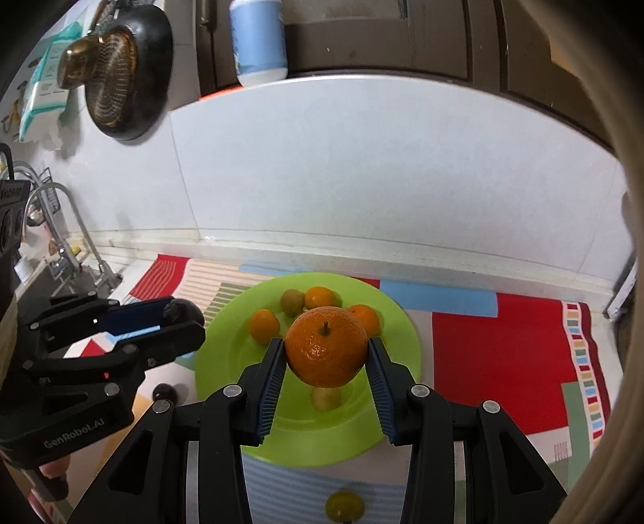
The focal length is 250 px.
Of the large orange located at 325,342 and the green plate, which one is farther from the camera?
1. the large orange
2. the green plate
2
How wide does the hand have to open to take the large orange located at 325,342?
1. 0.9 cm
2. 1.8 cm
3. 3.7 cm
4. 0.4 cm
3
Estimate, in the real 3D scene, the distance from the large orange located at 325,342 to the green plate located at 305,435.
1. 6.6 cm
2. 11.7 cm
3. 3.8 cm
2
